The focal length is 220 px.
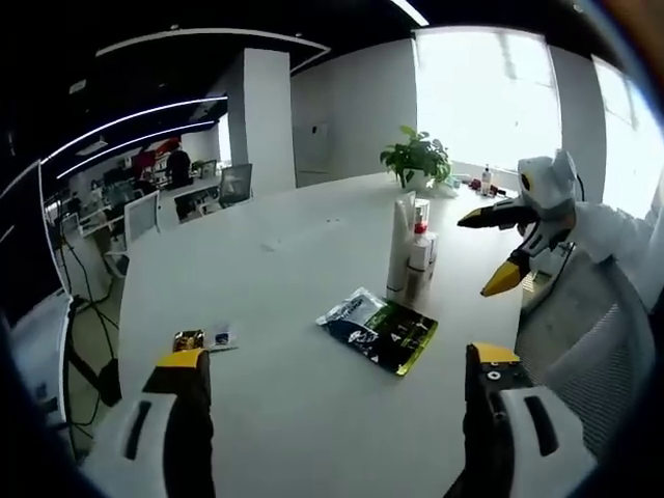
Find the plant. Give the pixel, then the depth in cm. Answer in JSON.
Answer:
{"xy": [417, 158], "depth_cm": 98.0}

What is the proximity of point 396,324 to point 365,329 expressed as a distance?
0.162 feet

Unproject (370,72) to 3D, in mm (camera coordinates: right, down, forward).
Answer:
(459, -2386, 2215)

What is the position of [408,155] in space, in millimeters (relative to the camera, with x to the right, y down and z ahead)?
(365, -481, 1007)

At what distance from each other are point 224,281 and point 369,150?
9.160ft

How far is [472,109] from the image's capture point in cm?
168.3

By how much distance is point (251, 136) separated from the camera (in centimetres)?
239.9

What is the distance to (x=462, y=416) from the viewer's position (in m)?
0.17

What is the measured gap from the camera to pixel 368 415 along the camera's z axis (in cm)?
19.1

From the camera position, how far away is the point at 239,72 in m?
2.01

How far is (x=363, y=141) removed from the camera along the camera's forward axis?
9.020 feet

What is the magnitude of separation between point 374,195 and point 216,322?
89.3 cm

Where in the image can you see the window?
(482,99)

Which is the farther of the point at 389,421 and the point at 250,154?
the point at 250,154

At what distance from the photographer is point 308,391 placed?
0.730 feet

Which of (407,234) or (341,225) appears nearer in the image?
(407,234)

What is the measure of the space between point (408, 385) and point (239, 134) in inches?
124.90

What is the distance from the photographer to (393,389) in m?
0.22

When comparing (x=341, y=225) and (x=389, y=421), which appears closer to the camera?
(x=389, y=421)
